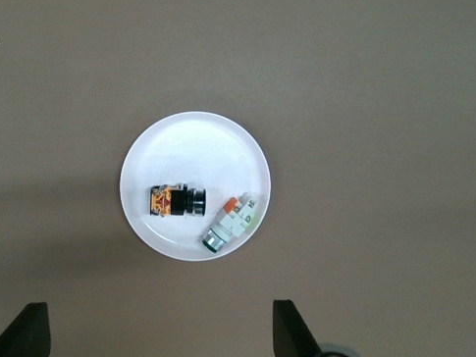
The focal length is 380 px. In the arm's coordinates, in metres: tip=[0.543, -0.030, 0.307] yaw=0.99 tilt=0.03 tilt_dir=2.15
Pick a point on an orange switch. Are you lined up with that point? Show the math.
Orange switch: pixel (174, 200)
Spot straight below the gripper: (171, 199)
Error right in the image ≈ 0.003 m
Error up in the image ≈ -0.001 m
Image right, in the arm's axes = (cos(yaw), sin(yaw)) = (cos(0.99), sin(0.99)) = (0.549, 0.836)
Image up, in the arm's axes = (-sin(yaw), cos(yaw)) = (-0.836, 0.549)
Move = error right × image right + error up × image up = 0.003 × (0.549, 0.836) + (-0.001) × (-0.836, 0.549) = (0.002, 0.002) m
New position = tip + move = (0.543, -0.030) + (0.002, 0.002) = (0.545, -0.028) m
Length of the move = √(0.002² + 0.002²) = 0.003 m
Lined up (within 0.02 m)? 0.003 < 0.02, so yes
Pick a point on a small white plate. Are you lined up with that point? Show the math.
Small white plate: pixel (164, 144)
Spot straight below the gripper: (171, 199)
Error right in the image ≈ -0.008 m
Error up in the image ≈ 0.064 m
Image right, in the arm's axes = (cos(yaw), sin(yaw)) = (cos(0.99), sin(0.99)) = (0.549, 0.836)
Image up, in the arm's axes = (-sin(yaw), cos(yaw)) = (-0.836, 0.549)
Move = error right × image right + error up × image up = -0.008 × (0.549, 0.836) + 0.064 × (-0.836, 0.549) = (-0.058, 0.028) m
New position = tip + move = (0.543, -0.030) + (-0.058, 0.028) = (0.485, -0.002) m
Length of the move = √((-0.058)² + 0.028²) = 0.064 m
Lined up (within 0.02 m)? 0.064 ≥ 0.02, so no
